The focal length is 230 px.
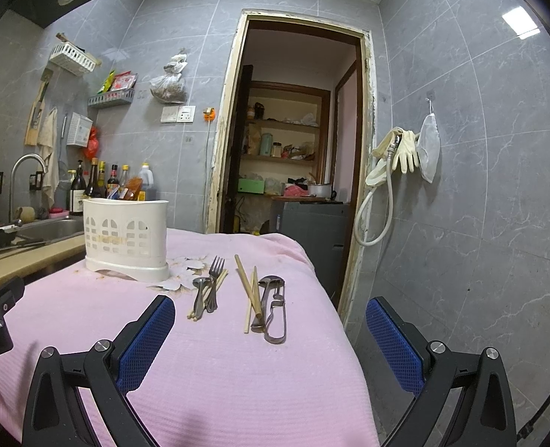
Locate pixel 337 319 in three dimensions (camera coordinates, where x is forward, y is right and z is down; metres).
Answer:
(0.299, 0.090, 0.137)

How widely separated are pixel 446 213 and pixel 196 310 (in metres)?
0.78

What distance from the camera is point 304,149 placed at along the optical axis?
7.582 ft

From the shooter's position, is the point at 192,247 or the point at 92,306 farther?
the point at 192,247

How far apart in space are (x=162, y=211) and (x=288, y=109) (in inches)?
90.78

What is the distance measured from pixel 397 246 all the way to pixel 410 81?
0.78 m

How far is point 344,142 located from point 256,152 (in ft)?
2.95

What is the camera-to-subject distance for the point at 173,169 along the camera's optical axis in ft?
3.20

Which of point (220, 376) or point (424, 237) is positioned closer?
point (220, 376)

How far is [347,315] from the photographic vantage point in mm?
1120

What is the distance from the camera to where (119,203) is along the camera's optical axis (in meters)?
0.30

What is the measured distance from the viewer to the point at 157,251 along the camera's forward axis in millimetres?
336

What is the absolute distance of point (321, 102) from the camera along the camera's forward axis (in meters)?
2.19

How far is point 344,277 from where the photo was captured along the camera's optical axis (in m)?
1.15

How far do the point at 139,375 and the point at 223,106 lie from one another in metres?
1.10

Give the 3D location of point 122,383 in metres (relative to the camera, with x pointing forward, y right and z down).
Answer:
(0.050, -0.051, 0.054)

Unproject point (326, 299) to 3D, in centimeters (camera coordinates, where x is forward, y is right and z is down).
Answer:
(35.4, 8.5, 12.4)

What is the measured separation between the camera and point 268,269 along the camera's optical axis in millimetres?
470

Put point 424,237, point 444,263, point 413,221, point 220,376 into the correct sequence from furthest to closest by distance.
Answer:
point 413,221 > point 424,237 > point 444,263 > point 220,376

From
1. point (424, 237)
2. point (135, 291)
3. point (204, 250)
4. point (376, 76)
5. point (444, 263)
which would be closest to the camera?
point (135, 291)

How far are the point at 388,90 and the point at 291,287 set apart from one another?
46.08 inches

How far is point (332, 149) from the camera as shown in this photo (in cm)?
209.8

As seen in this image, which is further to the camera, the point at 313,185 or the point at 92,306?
the point at 313,185
